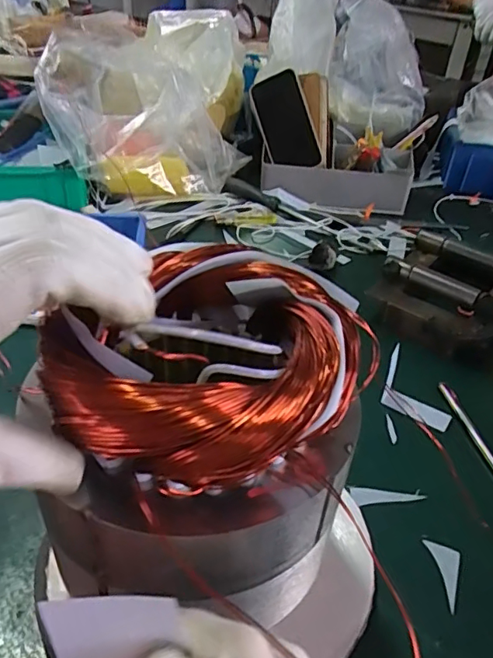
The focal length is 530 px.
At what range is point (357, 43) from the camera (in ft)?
2.90

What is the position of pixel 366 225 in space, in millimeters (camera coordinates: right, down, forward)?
(170, -145, 748)

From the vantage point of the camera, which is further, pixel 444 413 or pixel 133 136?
pixel 133 136

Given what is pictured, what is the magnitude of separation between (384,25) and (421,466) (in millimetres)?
778

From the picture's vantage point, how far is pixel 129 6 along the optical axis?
5.537ft

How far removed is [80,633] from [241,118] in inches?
33.30

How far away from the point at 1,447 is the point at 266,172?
0.66 metres

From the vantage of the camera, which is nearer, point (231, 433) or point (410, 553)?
point (231, 433)

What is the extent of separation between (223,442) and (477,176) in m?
0.83

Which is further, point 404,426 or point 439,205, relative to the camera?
point 439,205

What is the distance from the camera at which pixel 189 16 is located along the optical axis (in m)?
0.77

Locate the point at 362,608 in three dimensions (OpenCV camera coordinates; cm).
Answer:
(6.7, 16.1, 30.0)

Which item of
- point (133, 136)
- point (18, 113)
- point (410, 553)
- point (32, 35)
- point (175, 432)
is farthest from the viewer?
point (32, 35)

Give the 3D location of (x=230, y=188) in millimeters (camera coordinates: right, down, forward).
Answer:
(-23, -209, 796)

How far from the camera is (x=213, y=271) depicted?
0.28 metres

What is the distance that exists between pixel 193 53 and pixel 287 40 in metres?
0.14

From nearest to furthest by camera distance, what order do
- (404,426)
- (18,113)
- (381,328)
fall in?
(404,426)
(381,328)
(18,113)

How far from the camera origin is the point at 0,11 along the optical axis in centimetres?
111.4

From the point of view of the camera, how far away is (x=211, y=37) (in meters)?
0.80

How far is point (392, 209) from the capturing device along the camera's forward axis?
0.78 m

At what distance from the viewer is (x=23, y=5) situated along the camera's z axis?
1.78 m

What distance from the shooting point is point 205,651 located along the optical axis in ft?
0.50

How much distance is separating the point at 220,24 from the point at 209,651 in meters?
0.85
